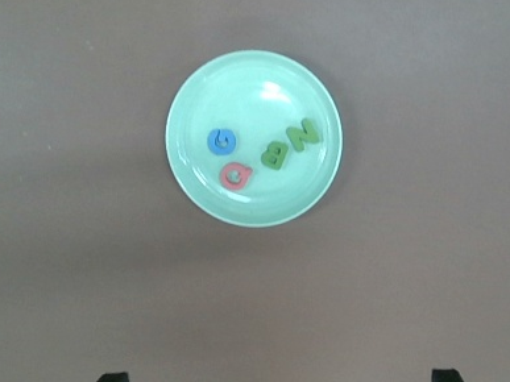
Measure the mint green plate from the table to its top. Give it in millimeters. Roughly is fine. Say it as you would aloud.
Twenty millimetres
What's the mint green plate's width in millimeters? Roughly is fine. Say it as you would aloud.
One hundred ninety-eight millimetres
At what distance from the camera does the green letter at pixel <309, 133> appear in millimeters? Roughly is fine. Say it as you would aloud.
Five hundred ninety-four millimetres
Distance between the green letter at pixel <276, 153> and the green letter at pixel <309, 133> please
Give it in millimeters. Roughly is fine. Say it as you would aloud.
Forty-five millimetres
